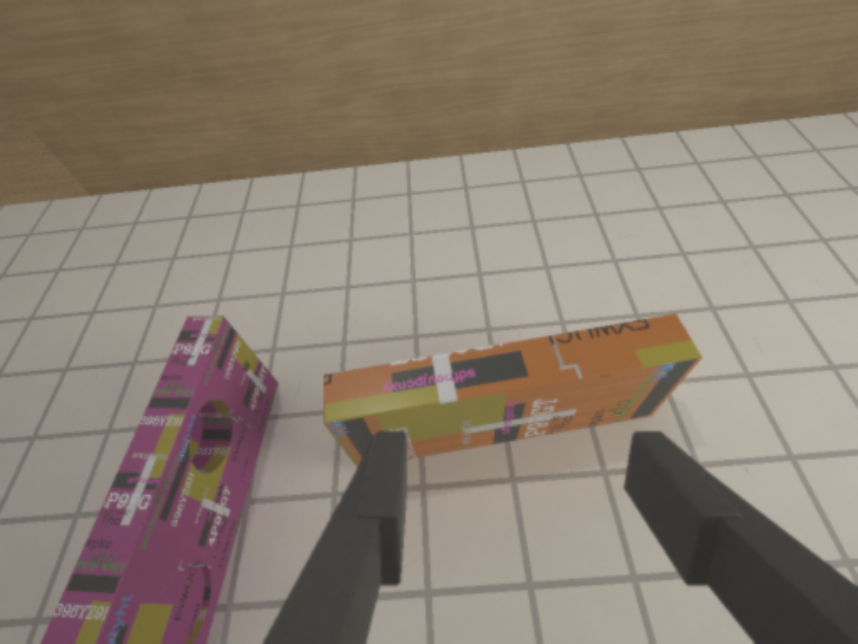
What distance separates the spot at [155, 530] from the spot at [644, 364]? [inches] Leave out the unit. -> 9.2
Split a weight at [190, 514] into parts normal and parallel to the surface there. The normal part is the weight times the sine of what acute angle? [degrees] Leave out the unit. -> 0
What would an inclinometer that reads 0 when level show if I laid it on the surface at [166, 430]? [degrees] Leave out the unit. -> 0
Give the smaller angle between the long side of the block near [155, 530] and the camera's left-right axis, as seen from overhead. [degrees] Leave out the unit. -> 87
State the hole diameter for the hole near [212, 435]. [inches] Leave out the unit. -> 1.5
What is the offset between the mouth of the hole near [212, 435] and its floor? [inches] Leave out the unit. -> 0.7
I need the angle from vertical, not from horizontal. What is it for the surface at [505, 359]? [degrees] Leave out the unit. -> 90
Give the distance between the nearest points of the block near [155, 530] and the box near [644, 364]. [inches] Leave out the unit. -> 2.4
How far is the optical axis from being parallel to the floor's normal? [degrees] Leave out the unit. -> 35
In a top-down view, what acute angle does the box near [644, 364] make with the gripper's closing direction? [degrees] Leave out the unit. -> 9
